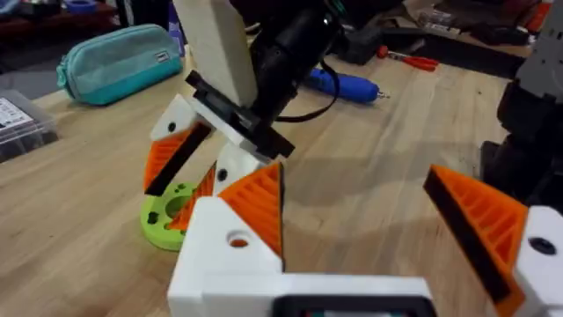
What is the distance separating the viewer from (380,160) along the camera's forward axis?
49.1 centimetres

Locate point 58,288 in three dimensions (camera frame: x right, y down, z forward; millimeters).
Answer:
(-200, 115, 291)

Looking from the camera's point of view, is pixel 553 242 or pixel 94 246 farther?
pixel 94 246

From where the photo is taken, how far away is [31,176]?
15.81 inches

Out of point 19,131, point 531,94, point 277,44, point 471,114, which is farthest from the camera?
point 471,114

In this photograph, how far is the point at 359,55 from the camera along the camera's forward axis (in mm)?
795

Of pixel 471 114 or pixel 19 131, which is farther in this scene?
pixel 471 114

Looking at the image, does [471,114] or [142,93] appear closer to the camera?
[142,93]

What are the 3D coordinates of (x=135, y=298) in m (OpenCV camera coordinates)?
(-0.130, 0.123, 0.290)

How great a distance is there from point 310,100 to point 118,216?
0.408m

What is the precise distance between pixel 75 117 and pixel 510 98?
0.617 m

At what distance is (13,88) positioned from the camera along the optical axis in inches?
48.34

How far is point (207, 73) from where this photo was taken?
0.846 feet

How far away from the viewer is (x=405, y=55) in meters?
0.909

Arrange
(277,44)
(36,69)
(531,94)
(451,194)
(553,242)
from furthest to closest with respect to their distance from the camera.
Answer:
1. (36,69)
2. (531,94)
3. (277,44)
4. (451,194)
5. (553,242)

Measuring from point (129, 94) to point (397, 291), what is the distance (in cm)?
60.7

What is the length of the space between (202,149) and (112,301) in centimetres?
24.1

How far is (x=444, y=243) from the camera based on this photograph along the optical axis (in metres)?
0.373

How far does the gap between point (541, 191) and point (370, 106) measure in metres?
0.316

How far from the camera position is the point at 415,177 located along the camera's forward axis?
0.466m

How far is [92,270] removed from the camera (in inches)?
12.11

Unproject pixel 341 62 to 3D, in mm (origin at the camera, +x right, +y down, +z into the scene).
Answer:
(160, -255, 820)

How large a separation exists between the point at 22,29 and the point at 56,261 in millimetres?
1282
